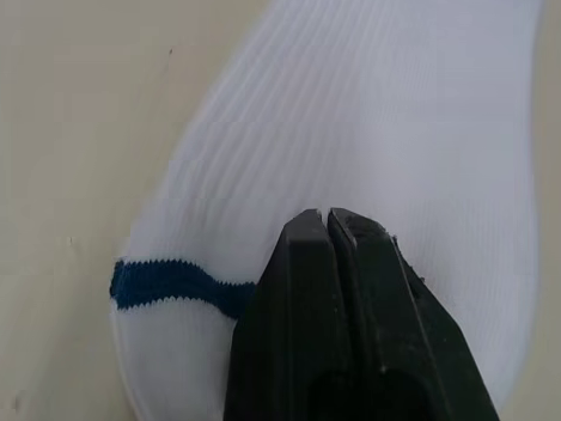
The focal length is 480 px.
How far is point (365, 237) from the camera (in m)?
0.08
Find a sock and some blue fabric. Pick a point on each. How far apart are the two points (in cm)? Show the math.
Sock: pixel (372, 98), depth: about 11.9 cm
Blue fabric: pixel (141, 281), depth: about 9.1 cm
Difference in the image plane: about 6.4 cm
Depth difference = 11.9 - 9.1 = 2.8 cm
Straight-line distance = sqrt(difference in the image plane^2 + depth difference^2) = sqrt(6.4^2 + 2.8^2) = 7.0 cm
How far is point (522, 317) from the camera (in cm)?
9.8
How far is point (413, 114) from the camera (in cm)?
11.8
